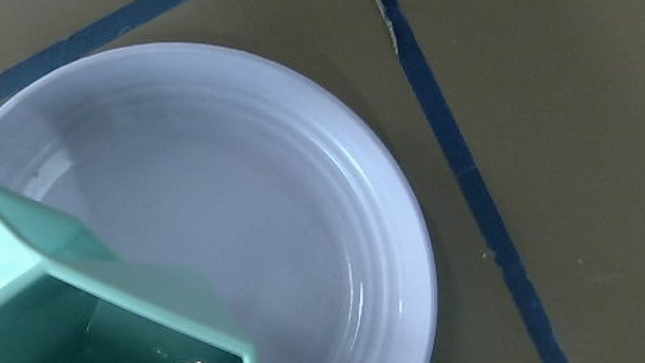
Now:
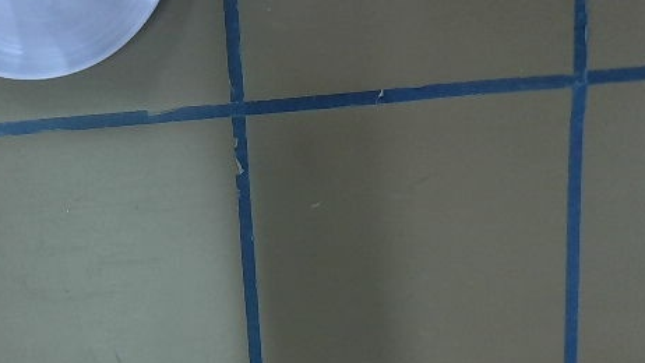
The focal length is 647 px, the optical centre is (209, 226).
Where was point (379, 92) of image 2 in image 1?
out of view
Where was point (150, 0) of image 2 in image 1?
[411, 342]
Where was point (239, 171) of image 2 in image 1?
out of view
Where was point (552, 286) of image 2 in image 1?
out of view
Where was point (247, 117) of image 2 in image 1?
out of view
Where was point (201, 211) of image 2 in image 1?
out of view
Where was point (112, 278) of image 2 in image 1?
out of view
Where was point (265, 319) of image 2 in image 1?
out of view
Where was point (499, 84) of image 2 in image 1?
out of view
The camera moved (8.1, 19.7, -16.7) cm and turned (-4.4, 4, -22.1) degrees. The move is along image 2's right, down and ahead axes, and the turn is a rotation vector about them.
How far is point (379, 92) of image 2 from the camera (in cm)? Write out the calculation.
Same point in image 1: out of view, so can't triangulate
Depth by eye ≈ 45.8 cm
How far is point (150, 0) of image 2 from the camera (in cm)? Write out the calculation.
Same point in image 1: (411, 342)
Lens distortion: small
Corrected for the turn = (411, 342) rotated by (4.4, -4, 22.1) degrees = (314, 348)
Disparity in y = 348 − 0 = 348 px
Pixels from centre = 348 − 226 = 122 px
Depth = (focal length × move down − pixels from centre × move ahead) / disparity = (647 × 19.7 − 122 × (-16.7)) / 348 = (12745.9 − (-2037.4)) / 348 = 14783.3 / 348 = 42.5 cm
